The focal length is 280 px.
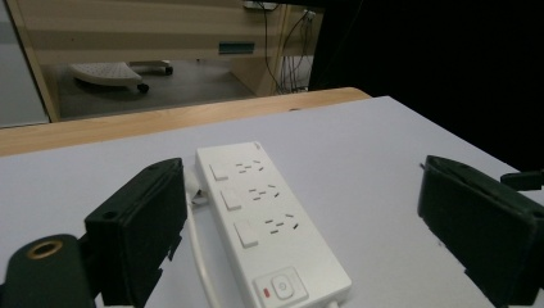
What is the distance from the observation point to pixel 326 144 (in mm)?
447

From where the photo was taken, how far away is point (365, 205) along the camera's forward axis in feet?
1.136

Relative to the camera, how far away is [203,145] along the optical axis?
1.275 feet

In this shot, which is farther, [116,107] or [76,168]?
[116,107]

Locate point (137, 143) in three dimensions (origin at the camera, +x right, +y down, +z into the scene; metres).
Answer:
(-0.179, -0.015, 0.370)

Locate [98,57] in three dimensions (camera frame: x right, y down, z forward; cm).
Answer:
(-78.0, -43.5, 123.6)

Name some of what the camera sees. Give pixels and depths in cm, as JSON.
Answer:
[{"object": "strip", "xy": [270, 225], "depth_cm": 26.8}]

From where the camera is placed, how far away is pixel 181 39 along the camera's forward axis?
136.2 cm

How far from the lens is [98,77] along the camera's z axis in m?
1.618

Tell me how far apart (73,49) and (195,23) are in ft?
1.765

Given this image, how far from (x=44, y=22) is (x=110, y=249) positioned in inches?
56.38

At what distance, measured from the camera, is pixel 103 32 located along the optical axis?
3.909 feet

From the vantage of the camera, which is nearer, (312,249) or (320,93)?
(312,249)

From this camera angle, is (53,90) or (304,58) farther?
(304,58)

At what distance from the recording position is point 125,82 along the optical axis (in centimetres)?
167.3

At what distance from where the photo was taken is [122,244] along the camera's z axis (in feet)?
0.198

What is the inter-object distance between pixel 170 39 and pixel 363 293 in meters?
1.404

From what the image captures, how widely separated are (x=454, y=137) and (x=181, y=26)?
4.132 ft
